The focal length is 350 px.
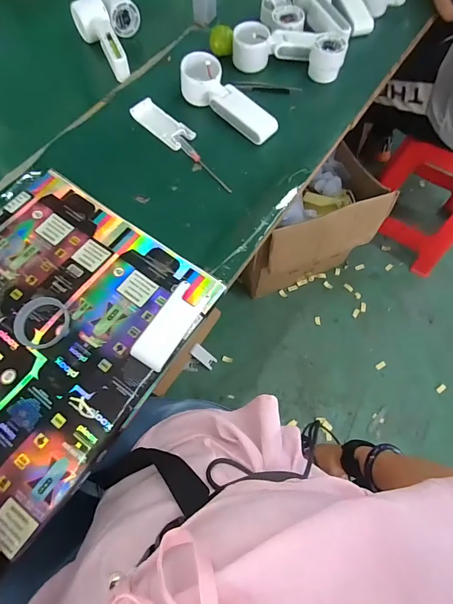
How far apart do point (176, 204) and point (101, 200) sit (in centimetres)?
10.4

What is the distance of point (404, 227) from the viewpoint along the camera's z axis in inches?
47.31

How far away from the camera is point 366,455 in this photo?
19.31 inches

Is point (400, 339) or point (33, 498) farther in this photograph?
point (400, 339)

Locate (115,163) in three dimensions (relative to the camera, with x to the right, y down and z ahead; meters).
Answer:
(-0.159, -0.197, 0.500)

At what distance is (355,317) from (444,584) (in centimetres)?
111.4

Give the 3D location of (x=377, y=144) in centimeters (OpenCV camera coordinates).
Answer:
(62.3, -64.9, 143.9)

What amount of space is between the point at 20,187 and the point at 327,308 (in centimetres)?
98.9

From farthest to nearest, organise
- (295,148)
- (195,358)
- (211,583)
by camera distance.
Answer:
(195,358)
(295,148)
(211,583)

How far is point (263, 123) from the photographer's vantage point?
51.7 cm

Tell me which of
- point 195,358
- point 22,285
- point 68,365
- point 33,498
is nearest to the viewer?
point 33,498

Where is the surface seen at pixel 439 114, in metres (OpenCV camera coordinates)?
(0.524, -0.460, 0.859)

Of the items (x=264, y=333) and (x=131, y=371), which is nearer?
(x=131, y=371)

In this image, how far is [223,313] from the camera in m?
1.166

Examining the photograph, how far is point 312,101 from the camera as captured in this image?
1.848 ft

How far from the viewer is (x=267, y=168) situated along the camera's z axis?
50.0 cm

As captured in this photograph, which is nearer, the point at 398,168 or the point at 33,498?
the point at 33,498

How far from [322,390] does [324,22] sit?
92.7 cm

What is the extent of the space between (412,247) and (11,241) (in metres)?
1.213

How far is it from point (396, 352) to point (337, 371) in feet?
0.698

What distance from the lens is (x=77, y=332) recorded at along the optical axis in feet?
1.322

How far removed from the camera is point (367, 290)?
1.246 meters

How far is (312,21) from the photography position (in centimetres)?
62.2
